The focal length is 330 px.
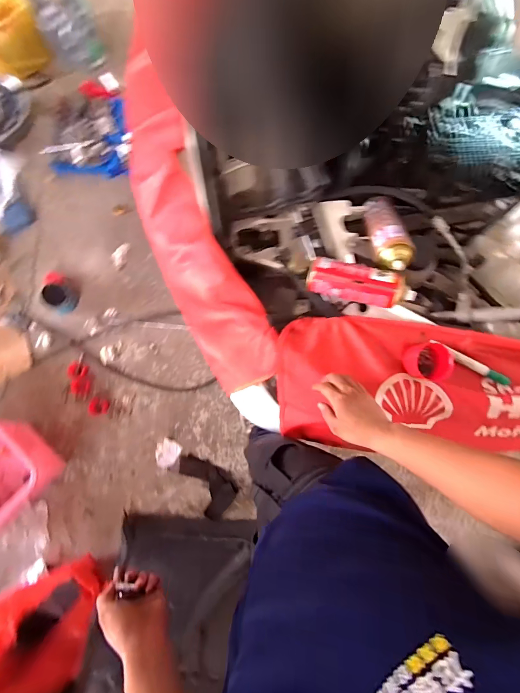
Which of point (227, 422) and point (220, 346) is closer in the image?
point (220, 346)

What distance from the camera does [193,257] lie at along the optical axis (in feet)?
2.27

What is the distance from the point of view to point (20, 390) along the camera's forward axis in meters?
1.46

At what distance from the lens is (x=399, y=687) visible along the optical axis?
16.8cm

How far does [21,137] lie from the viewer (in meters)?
1.60

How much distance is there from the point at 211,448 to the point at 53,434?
721mm

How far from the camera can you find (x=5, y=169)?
157.2 centimetres

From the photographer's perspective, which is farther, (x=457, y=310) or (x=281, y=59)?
(x=281, y=59)

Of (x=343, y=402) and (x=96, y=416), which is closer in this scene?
(x=343, y=402)

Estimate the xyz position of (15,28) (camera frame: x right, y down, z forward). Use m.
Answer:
(-1.194, -1.558, 1.609)

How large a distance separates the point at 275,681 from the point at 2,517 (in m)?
1.20

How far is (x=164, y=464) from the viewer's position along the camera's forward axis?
1.43 meters

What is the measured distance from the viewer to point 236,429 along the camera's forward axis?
1.45 metres

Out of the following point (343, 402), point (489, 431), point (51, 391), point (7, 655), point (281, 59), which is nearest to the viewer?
point (343, 402)

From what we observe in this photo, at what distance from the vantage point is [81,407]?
1.44 metres

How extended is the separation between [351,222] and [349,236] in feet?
0.16

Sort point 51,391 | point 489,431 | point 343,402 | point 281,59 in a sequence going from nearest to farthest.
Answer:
1. point 343,402
2. point 489,431
3. point 281,59
4. point 51,391

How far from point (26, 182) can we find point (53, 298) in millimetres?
621

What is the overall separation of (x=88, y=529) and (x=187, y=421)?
0.61 meters

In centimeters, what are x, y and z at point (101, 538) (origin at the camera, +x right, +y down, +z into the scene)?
(-64.2, 78.0, 133.4)

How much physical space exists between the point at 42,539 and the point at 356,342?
154.5 centimetres

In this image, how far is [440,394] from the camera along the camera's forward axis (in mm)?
595

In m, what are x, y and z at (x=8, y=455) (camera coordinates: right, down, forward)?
(-1.060, 0.459, 1.388)
